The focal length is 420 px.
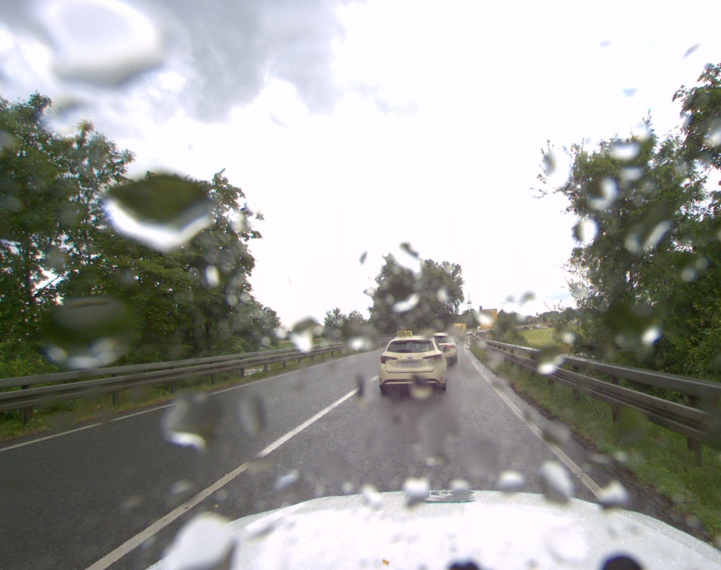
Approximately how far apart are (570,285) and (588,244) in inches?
86.5

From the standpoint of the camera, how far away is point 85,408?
1069 centimetres

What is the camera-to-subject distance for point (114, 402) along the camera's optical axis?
10.5m

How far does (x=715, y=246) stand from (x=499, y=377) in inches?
280

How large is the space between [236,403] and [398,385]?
3741 mm

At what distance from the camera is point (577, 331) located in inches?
485

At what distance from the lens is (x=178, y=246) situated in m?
16.8

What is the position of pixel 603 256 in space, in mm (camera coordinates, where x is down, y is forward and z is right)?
(-1030, 13700, 8583)

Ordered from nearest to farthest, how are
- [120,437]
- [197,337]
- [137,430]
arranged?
[120,437]
[137,430]
[197,337]

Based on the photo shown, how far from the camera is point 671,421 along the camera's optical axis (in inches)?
148

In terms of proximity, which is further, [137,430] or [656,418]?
[137,430]

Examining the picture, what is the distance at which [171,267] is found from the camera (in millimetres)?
17298

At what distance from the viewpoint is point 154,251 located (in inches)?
646

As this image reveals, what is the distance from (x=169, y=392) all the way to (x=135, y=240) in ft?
26.9

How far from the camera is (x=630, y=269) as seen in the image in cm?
1304

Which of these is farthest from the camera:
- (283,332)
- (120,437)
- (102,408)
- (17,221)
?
(283,332)

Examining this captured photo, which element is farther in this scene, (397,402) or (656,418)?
(397,402)

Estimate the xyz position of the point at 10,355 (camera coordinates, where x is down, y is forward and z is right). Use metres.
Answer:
(1.82, 11.86, -8.40)

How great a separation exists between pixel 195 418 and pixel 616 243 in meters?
13.4

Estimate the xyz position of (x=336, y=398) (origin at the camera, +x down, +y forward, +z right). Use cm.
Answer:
(269, 997, -51)

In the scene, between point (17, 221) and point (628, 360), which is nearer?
point (628, 360)

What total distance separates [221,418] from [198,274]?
37.7ft

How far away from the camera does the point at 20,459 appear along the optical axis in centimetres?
610
